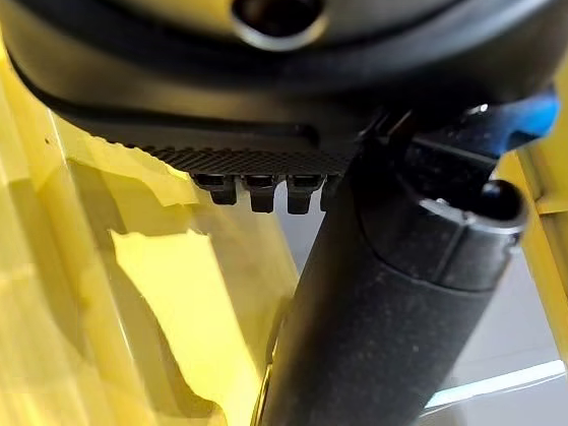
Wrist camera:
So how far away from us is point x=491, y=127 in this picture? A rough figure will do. 55 mm
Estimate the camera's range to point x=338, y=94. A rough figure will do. 52 mm
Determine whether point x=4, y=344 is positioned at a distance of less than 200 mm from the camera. yes
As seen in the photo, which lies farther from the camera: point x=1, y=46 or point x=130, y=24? point x=1, y=46
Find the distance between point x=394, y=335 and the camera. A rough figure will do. 61 mm
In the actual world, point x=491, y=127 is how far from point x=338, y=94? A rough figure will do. 28 mm
